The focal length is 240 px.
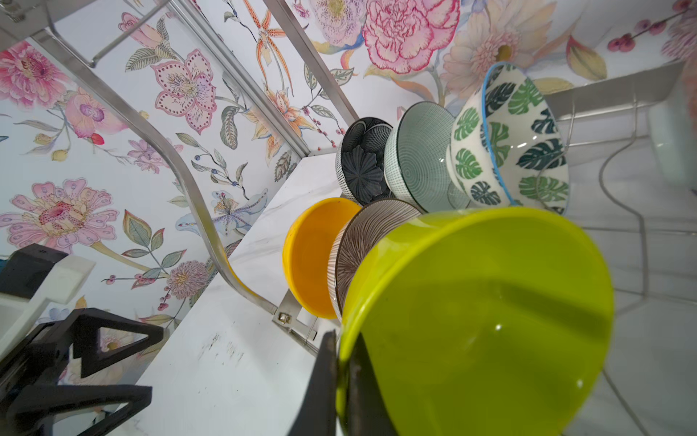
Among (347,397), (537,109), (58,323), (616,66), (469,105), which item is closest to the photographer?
(347,397)

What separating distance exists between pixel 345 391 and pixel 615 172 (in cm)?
29.7

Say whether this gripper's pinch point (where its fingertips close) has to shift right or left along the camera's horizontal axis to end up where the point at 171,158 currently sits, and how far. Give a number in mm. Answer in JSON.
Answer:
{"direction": "left", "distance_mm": 142}

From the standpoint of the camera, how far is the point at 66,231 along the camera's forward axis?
47.2 centimetres

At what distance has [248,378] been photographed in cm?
32.9

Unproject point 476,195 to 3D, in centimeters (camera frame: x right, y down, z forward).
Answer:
(10.4, -0.8, 18.5)

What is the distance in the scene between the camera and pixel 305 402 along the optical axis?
2.44 inches

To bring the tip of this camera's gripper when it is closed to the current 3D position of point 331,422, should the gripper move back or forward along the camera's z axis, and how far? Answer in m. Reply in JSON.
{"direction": "back", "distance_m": 0.037}

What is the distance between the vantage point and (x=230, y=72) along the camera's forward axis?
2.065 ft

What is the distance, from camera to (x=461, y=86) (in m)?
0.377

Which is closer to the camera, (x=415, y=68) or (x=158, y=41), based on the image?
(x=415, y=68)

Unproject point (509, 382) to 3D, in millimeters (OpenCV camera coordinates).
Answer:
(81, 79, 116)

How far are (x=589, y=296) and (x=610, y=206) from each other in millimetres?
173

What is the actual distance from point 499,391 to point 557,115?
0.247 meters

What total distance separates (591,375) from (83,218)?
72.7 centimetres

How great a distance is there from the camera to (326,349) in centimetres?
8.1

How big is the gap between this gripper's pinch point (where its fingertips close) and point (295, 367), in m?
0.246

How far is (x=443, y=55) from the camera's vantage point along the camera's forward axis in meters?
0.359

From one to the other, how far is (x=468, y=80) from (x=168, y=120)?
623 millimetres

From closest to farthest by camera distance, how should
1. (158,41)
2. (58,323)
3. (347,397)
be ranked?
(347,397) < (58,323) < (158,41)

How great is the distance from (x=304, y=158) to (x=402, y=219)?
21.35 inches

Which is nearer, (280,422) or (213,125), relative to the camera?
(280,422)

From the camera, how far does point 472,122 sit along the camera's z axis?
17.0 cm

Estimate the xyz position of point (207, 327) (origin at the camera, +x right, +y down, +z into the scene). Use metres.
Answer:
(-0.253, 0.218, 0.467)

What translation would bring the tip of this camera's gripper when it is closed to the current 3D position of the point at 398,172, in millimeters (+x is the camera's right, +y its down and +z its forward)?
(54, -79, 124)

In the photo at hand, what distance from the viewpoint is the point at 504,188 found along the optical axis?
0.513ft
